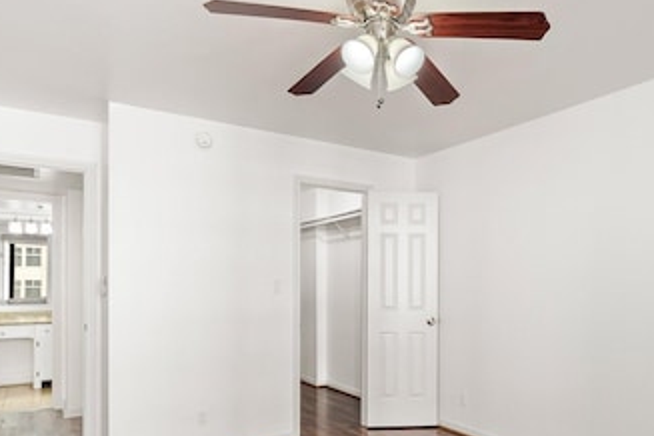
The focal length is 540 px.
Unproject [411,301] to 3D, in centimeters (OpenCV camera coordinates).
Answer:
(78, 76, 478)

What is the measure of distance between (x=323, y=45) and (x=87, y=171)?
7.89 feet

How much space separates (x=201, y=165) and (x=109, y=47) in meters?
1.31

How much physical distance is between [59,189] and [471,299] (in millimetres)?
4206

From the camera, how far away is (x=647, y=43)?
2601 mm

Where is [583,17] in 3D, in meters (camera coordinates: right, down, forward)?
(1.18, -0.92, 2.40)

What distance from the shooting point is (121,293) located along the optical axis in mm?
3936

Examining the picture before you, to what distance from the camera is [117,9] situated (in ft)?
8.78

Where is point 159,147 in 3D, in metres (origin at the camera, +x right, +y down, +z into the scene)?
(-1.15, -0.48, 4.17)

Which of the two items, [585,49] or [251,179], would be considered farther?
[251,179]

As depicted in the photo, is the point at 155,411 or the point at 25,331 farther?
the point at 25,331

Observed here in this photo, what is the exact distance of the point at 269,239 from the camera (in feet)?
14.7

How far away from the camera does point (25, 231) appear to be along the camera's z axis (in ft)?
24.6

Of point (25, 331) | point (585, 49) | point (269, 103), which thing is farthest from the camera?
point (25, 331)

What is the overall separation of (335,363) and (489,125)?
360 cm

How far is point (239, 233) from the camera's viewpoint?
172 inches

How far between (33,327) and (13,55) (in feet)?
15.2

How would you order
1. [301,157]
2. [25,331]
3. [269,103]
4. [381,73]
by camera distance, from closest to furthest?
[381,73] → [269,103] → [301,157] → [25,331]

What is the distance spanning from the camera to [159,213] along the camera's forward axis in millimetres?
4116

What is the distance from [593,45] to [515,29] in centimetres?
109

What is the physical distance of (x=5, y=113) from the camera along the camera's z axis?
4.23 metres

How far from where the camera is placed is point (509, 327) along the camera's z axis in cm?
398

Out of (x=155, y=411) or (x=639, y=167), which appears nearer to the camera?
(x=639, y=167)
